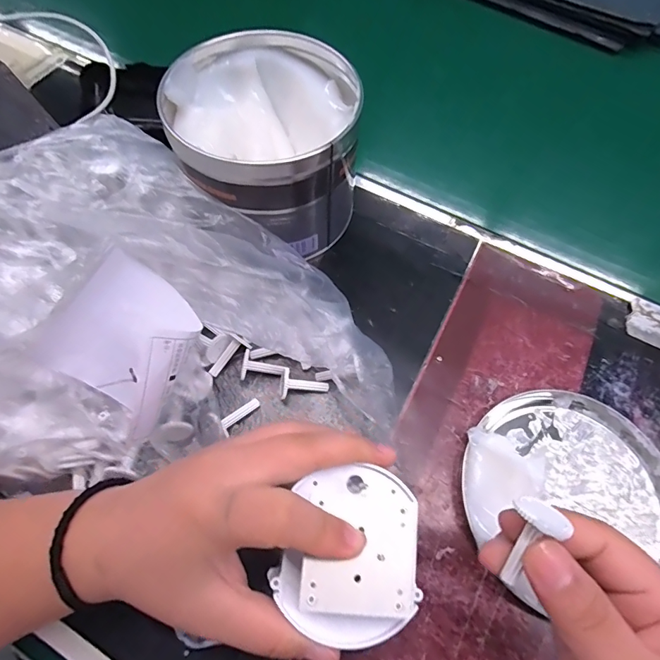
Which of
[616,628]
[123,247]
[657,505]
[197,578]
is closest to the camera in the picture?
[616,628]

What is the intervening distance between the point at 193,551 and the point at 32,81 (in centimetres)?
48.0

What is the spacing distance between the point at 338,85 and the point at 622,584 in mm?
323

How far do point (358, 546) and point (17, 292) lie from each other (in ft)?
0.777

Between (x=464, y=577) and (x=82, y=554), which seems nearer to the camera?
(x=82, y=554)

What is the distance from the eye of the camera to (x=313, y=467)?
0.184m

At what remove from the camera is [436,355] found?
11.81 inches

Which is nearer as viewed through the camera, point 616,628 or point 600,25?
point 616,628

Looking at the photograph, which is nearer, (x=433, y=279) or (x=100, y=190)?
(x=100, y=190)

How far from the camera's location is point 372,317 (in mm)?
312

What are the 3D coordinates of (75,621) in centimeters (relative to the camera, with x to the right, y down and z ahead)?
(-12.2, 14.0, 20.4)

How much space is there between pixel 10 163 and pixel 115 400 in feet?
0.577

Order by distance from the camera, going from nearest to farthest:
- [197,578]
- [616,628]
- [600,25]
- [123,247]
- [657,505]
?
[616,628] < [197,578] < [123,247] < [657,505] < [600,25]

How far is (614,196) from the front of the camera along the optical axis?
67.7 centimetres

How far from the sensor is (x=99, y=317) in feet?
0.761

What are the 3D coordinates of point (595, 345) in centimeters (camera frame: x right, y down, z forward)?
(19.3, 1.2, 30.9)

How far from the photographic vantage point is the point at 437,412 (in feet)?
0.930

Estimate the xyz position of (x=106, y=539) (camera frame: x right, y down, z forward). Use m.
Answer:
(-0.097, 0.091, 0.184)

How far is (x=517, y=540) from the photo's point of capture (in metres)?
0.158

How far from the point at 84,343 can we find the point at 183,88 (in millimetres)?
182

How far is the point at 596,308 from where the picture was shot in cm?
32.3

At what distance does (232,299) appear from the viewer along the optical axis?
251mm

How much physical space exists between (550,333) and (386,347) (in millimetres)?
123
